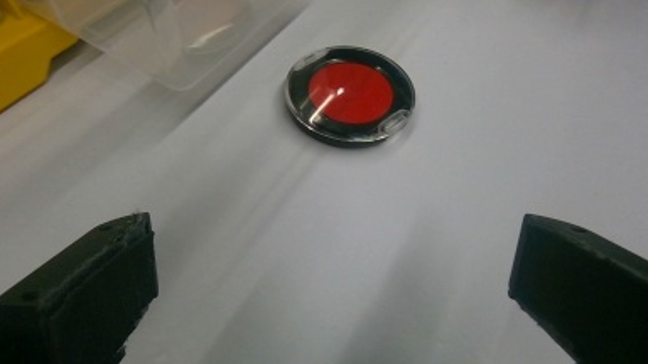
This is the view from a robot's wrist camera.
Determine whether the red disc is narrower than 0.8 inches. No
What's the depth to the red disc? Give it in inches. Use a full sentence. Seen from the camera, the red disc lies at a depth of 7.1 inches.
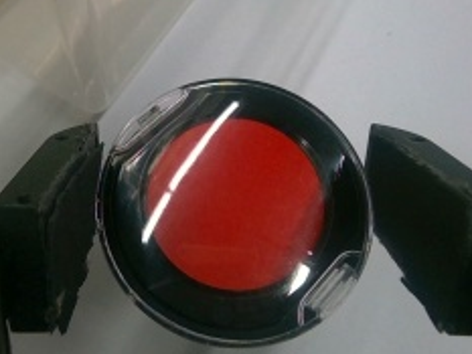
Determine whether the glossy round red-centred disc is narrower than 2 inches. Yes
What's the depth to the glossy round red-centred disc? Give it in inches. Use a full sentence. Seen from the camera, the glossy round red-centred disc lies at a depth of 3.4 inches.
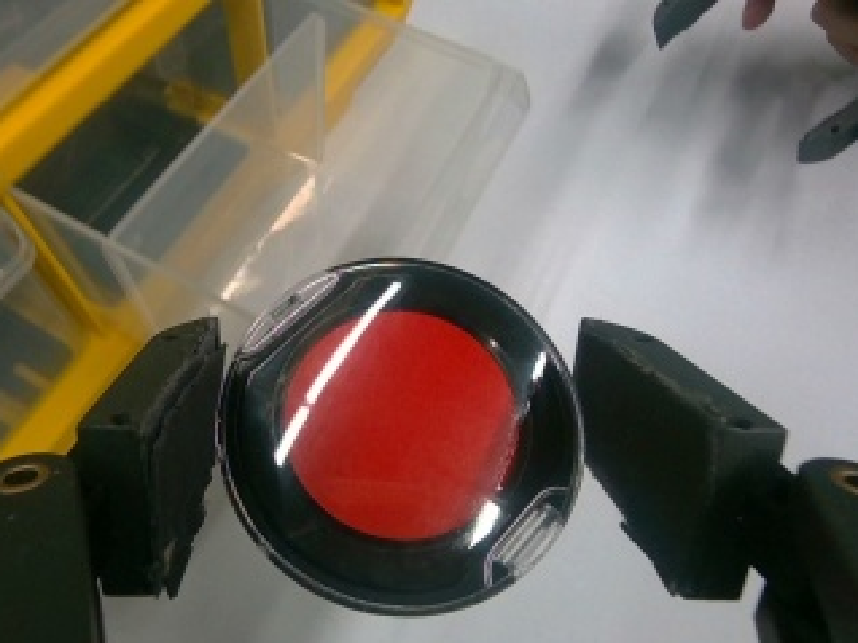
What's the depth to the glossy round red-centred disc near (399, 410)? Give it in inches. Use a full sentence. Seen from the camera, the glossy round red-centred disc near (399, 410) lies at a depth of 3.4 inches.
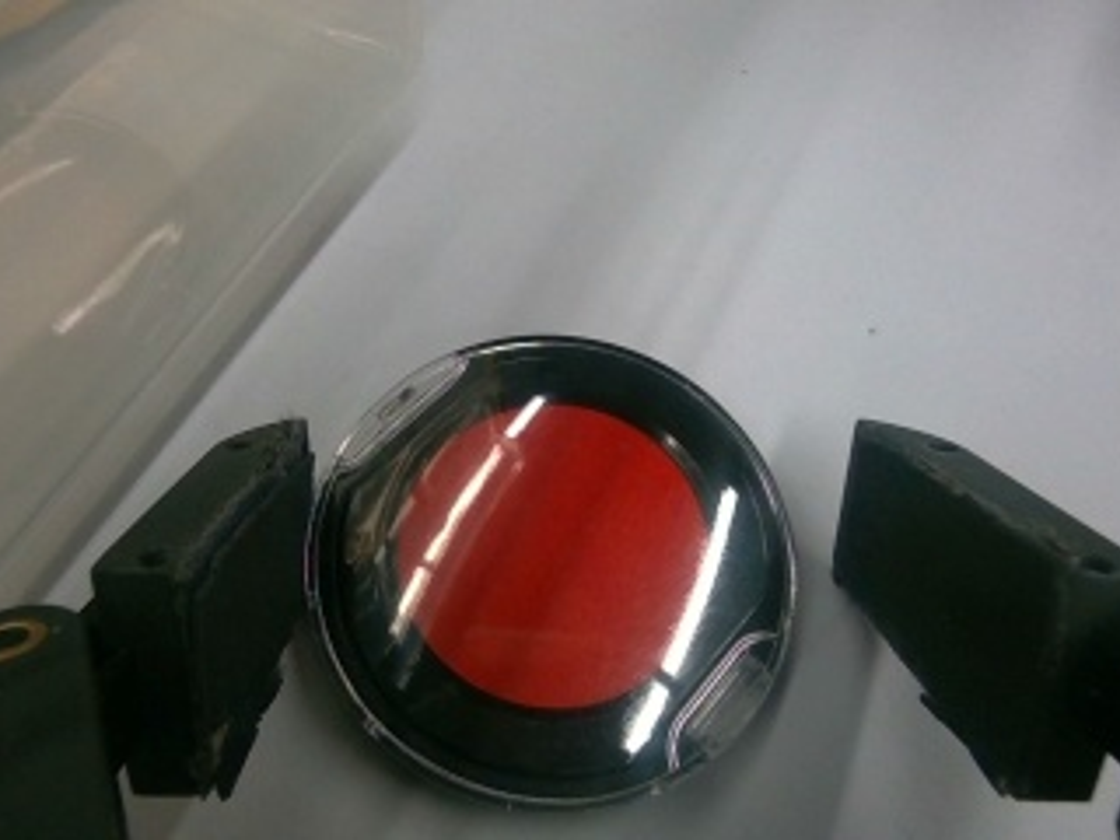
What's the depth to the glossy round red-centred disc near (551, 526)? Give it in inches. Use a full sentence. Seen from the camera, the glossy round red-centred disc near (551, 526) lies at a depth of 3.5 inches.
